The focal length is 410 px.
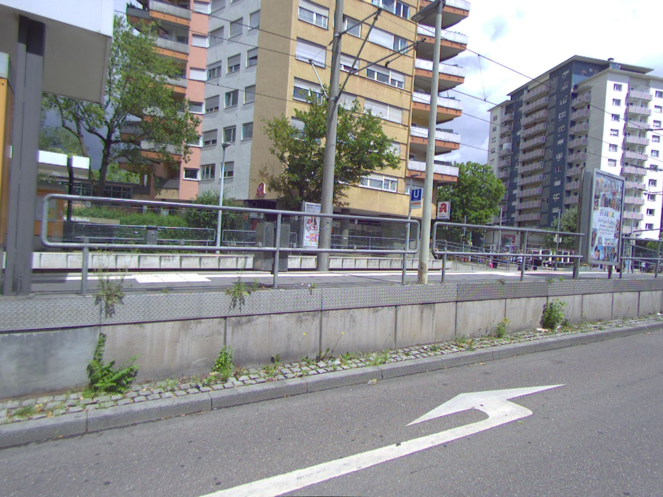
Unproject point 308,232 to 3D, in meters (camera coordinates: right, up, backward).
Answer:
(-1.01, 0.67, -17.45)

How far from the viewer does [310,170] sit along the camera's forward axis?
2535 centimetres

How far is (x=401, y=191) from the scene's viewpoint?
34.6 metres

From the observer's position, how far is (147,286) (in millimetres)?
4363

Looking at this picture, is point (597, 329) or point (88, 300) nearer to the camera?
point (88, 300)

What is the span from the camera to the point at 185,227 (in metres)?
24.1

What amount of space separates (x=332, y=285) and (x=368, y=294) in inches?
22.7

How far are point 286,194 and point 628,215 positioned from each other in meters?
80.4

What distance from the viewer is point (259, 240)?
4629mm

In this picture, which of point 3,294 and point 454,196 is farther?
point 454,196

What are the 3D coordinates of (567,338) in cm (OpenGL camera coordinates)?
(399, -146, -697)

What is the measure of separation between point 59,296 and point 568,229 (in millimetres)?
8327

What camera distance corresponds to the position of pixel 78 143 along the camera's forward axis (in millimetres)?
26427

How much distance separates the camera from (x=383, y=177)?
34258mm

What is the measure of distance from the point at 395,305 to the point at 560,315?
164 inches

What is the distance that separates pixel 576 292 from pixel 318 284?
5.81 m

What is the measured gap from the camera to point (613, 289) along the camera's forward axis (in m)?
8.97

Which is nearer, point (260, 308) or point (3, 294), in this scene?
point (3, 294)

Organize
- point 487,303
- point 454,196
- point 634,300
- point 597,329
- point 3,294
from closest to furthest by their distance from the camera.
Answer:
point 3,294 → point 487,303 → point 597,329 → point 634,300 → point 454,196

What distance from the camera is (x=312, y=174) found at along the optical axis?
24915mm

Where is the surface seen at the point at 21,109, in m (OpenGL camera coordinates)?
(-2.65, 1.14, -3.43)

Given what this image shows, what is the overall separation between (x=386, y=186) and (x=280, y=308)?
30.1 m

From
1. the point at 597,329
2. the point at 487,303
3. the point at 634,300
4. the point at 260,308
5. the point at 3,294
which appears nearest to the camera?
the point at 3,294
